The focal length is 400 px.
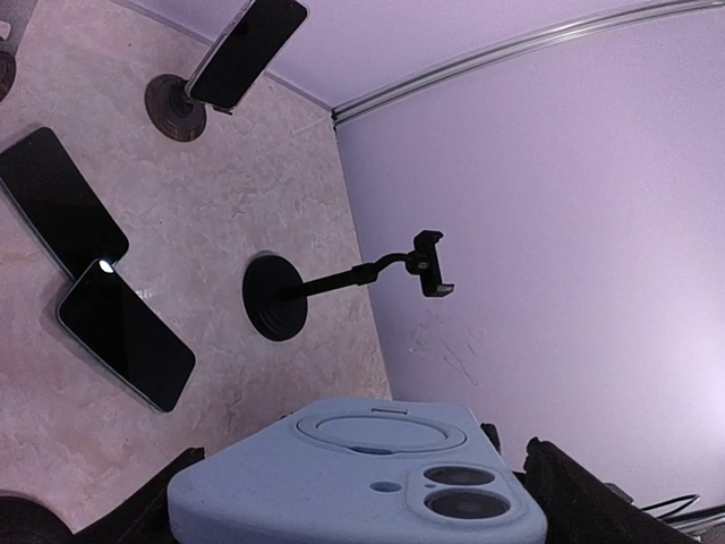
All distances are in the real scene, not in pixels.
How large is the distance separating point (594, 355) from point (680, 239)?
0.878 feet

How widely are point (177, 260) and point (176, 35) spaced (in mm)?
316

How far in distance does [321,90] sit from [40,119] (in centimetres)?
58.5

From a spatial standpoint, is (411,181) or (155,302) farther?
(411,181)

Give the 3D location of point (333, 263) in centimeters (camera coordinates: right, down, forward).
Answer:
(-5.1, -1.6, 67.3)

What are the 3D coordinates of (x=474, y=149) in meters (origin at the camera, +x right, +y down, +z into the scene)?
(0.216, -0.243, 0.741)

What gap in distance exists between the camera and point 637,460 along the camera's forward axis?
1.914ft

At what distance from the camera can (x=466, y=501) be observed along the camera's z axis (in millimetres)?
67

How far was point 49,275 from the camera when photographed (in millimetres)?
260

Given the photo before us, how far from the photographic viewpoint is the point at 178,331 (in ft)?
1.22

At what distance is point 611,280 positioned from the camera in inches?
24.59

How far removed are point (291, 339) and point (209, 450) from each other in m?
0.20

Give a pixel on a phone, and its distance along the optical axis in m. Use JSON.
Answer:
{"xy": [351, 476], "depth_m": 0.081}

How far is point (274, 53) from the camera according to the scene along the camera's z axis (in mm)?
387

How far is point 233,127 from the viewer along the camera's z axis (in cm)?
51.7

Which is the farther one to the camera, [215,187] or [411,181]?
[411,181]

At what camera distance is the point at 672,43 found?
535 millimetres

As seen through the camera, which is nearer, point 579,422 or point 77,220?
point 77,220
